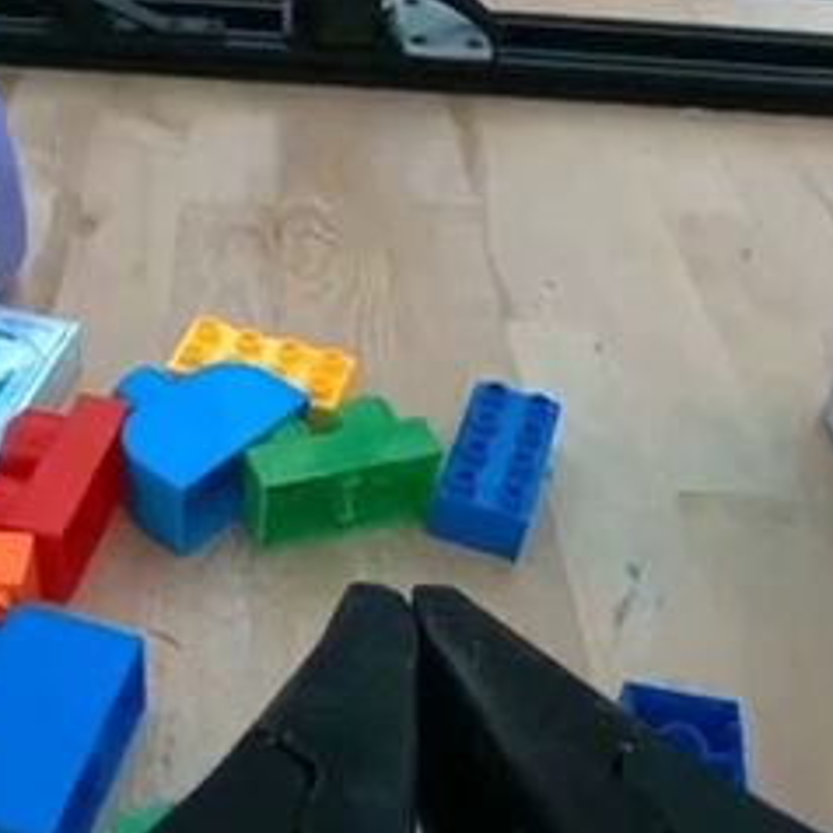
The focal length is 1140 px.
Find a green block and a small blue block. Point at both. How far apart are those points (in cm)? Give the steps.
Green block: pixel (337, 481), depth ≈ 36.8 cm
Small blue block: pixel (502, 453), depth ≈ 38.7 cm
Gap in the image plane ≈ 5.7 cm
Depth gap = 38.7 − 36.8 = 1.9 cm
Total distance = √(gap in the image plane² + depth gap²) = √(5.7² + 1.9²) = 6.0 cm
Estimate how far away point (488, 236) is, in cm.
52.8
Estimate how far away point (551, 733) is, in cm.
7.3
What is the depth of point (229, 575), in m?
0.37
